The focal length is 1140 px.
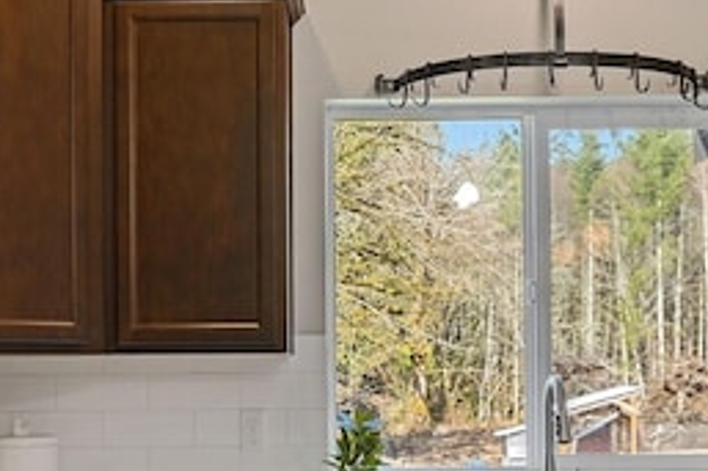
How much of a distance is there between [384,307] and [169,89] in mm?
902

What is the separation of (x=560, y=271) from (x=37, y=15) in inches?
64.0

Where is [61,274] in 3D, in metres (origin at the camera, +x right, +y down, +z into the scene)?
(-0.72, 0.10, 2.82)

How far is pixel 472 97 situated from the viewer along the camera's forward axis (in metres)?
3.35

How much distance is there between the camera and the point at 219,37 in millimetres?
3011

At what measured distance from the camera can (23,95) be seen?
281 cm

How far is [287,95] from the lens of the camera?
3.00 m

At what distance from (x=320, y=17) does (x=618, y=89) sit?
889 millimetres

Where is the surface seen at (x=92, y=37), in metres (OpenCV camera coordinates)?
(-0.66, -0.50, 2.93)

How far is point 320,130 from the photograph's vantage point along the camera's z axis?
132 inches

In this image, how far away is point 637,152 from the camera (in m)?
3.42

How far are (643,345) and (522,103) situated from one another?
2.62ft

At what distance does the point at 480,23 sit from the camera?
3375 millimetres

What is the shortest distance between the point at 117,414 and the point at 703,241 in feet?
5.88

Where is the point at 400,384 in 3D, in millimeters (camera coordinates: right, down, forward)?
(139, 442, 3352)

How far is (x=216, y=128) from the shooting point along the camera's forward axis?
2.99 m

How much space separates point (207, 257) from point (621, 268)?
125cm

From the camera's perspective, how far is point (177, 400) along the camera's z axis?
10.6 feet
